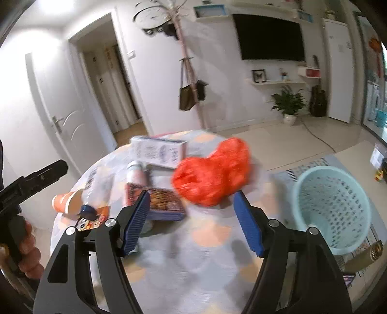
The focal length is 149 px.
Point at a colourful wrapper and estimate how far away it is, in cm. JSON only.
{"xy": [93, 219], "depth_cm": 24.5}
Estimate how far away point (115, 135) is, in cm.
301.1
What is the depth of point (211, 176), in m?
0.219
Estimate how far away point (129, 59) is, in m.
1.342
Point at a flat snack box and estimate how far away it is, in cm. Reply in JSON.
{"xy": [154, 202], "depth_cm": 21.3}
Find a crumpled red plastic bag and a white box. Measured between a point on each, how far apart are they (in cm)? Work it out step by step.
Crumpled red plastic bag: at (213, 172), depth ~ 22.2 cm
White box: at (158, 150), depth ~ 30.4 cm
Difference across the image ~ 10.8 cm
Depth difference = 30.4 - 22.2 = 8.2 cm
Total distance = sqrt(difference across the image**2 + depth difference**2) = sqrt(10.8**2 + 8.2**2) = 13.6 cm
